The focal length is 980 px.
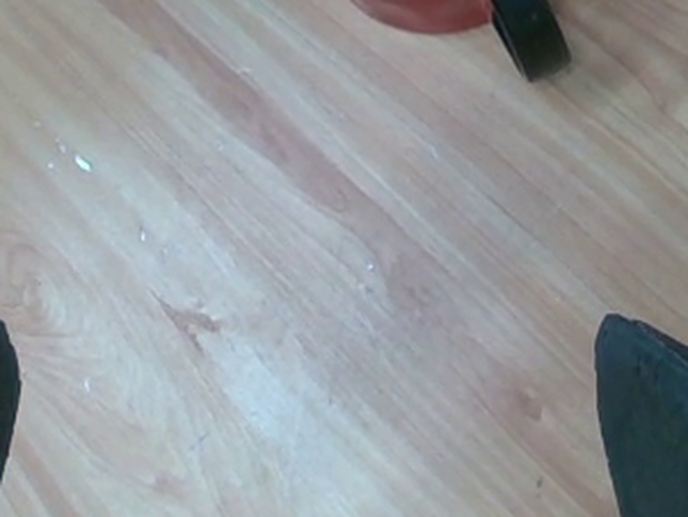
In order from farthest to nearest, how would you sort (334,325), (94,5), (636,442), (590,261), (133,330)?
(94,5), (133,330), (334,325), (590,261), (636,442)

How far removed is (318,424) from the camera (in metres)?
0.30

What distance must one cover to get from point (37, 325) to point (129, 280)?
0.128 feet

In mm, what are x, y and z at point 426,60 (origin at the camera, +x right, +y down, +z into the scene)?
(26, -63, 312)

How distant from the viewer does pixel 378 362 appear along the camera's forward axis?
0.986 feet

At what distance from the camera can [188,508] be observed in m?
0.31

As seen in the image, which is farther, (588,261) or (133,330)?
(133,330)

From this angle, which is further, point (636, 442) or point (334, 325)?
point (334, 325)

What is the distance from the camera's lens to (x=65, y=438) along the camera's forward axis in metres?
0.33

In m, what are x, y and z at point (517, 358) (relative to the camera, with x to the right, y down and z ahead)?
(0.050, 0.029, 0.287)

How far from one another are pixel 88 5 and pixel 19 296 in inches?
4.33

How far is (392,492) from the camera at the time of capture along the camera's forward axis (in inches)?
11.52

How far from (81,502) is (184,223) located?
0.324ft

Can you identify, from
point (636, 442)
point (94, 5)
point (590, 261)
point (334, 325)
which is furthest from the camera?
point (94, 5)

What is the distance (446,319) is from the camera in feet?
0.97

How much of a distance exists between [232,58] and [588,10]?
0.12 m

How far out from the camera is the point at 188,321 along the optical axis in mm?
323

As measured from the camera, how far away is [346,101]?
0.32m

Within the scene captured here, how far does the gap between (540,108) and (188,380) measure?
141 mm

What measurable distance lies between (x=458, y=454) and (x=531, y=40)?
0.390 feet

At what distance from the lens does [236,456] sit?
1.018ft

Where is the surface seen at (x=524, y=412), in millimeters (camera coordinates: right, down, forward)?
(51, 44, 284)

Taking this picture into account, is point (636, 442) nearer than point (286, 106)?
Yes
